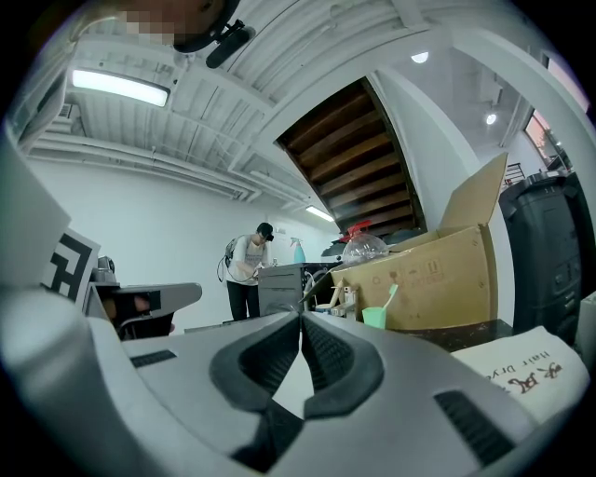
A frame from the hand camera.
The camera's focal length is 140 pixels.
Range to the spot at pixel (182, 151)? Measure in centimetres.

Around 152.3 centimetres.

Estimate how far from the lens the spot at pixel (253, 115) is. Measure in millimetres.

Estimated at 1327 millimetres.

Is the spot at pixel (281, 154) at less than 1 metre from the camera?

No

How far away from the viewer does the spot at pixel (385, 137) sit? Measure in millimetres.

It's about 1258 millimetres away.

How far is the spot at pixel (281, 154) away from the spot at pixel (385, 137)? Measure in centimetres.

About 132.5 centimetres, straight-line.

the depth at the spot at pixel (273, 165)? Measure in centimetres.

Looks like 216.7 centimetres.

